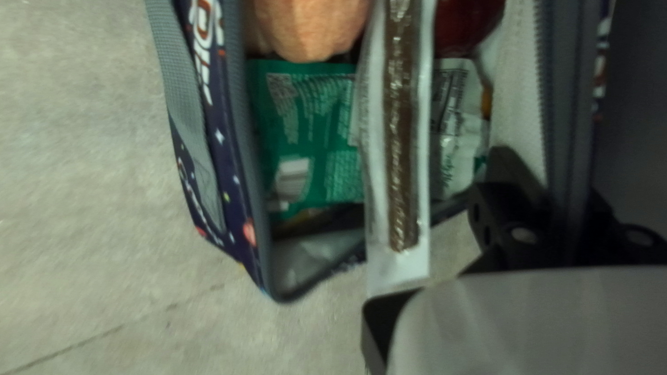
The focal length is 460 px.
is the surface at (253,309) further away than 20 cm from cam -> Yep
Can you tell how far the surface at (249,171) is from the camera? Give it in cm. Digits only. -> 15.1
closer to camera: the surface at (551,160) or the surface at (287,46)? -> surface at (551,160)
What is the distance between the camera and the surface at (35,222)? Give it in cm. Digits only. -> 19.9
